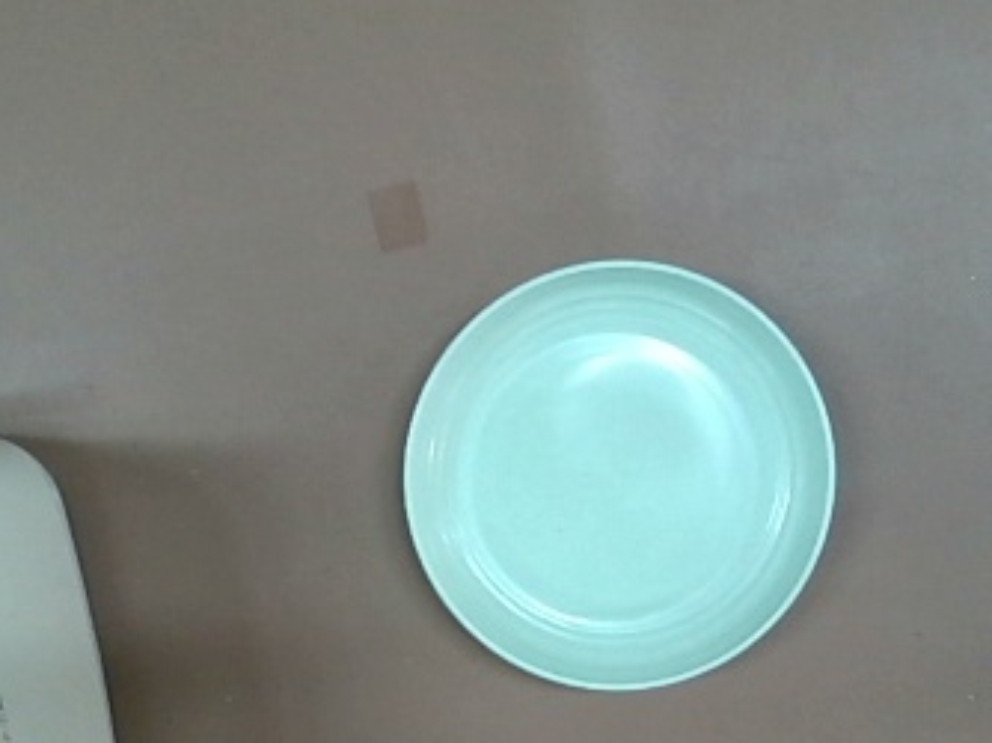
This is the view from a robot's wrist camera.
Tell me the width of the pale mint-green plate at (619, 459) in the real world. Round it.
Roughly 20 centimetres

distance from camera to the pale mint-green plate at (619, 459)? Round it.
Roughly 55 centimetres

